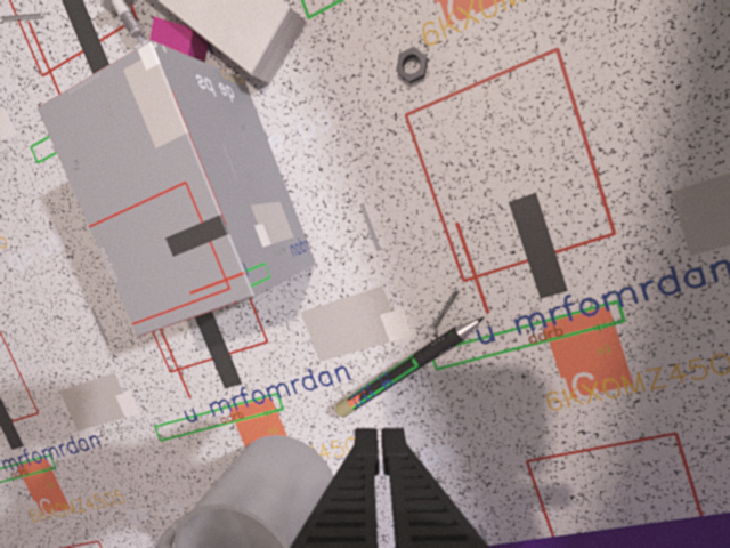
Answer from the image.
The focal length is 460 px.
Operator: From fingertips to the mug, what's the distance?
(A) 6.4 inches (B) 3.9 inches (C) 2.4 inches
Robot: (A)
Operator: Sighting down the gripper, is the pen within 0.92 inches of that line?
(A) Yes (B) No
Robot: (B)
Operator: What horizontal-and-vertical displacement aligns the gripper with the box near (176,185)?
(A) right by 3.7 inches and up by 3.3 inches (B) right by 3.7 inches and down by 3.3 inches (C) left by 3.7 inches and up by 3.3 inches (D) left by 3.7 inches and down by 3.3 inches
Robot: (C)
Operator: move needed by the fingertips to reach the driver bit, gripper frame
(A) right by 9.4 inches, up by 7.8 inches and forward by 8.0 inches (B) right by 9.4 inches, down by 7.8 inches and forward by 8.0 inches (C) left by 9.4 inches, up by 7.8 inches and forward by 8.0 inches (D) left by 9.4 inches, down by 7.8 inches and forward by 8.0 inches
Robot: (C)
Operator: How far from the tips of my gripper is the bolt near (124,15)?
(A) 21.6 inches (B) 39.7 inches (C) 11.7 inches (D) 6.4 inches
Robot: (C)
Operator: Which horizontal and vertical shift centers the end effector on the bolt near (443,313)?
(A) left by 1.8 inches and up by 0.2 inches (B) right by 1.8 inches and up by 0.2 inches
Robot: (B)
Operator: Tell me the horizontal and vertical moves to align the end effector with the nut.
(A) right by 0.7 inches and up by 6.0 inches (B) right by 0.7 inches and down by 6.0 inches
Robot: (A)
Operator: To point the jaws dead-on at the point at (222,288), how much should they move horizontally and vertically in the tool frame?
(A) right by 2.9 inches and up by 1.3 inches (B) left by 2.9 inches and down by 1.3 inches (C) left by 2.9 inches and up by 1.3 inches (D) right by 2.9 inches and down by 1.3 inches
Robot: (C)
